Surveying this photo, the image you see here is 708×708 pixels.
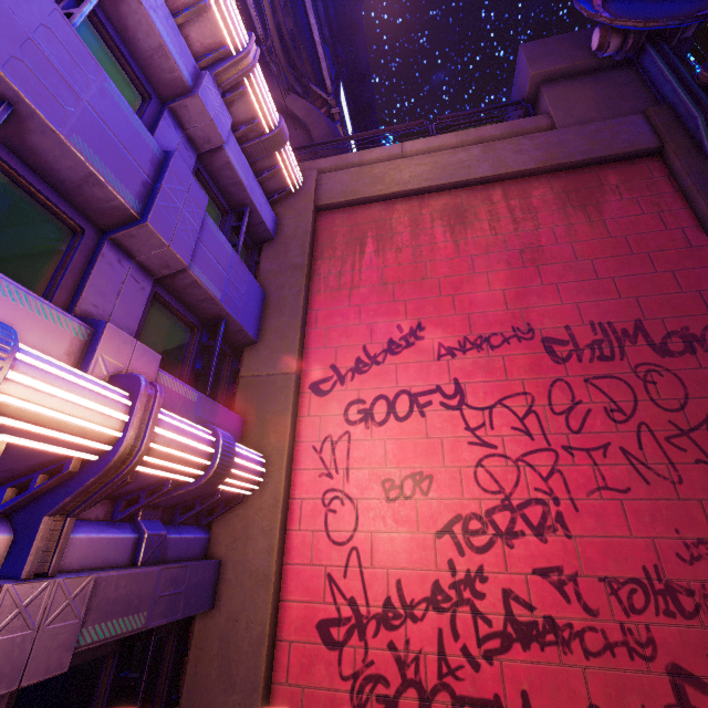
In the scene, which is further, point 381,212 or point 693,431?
point 381,212

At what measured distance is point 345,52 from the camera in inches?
1062

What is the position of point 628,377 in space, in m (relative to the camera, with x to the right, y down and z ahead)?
(4.65, 0.40, 5.99)

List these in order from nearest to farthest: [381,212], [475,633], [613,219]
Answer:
[475,633]
[613,219]
[381,212]

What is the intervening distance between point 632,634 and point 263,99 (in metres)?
11.2

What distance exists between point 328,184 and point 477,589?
9574mm

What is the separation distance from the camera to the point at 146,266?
5148 mm

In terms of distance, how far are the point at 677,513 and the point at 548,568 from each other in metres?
1.99

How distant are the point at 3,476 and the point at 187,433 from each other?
164cm

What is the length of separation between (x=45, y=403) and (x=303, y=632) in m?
4.90

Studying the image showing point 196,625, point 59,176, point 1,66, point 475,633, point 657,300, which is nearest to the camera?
point 1,66

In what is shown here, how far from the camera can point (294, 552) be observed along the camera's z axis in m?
5.89

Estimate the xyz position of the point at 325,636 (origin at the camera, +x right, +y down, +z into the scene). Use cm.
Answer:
(-42, 422, 528)

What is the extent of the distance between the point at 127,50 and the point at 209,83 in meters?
1.29

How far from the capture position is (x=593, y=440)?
5680 millimetres

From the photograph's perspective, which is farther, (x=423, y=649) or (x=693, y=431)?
(x=693, y=431)

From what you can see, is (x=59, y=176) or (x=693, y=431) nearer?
(x=59, y=176)

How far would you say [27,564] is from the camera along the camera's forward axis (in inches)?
122

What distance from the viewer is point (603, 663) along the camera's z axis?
14.8ft

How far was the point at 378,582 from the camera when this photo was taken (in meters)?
5.45

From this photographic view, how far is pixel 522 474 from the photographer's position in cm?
569

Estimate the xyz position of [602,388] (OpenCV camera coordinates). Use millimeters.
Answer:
(4212, 591, 6004)

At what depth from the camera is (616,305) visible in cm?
660
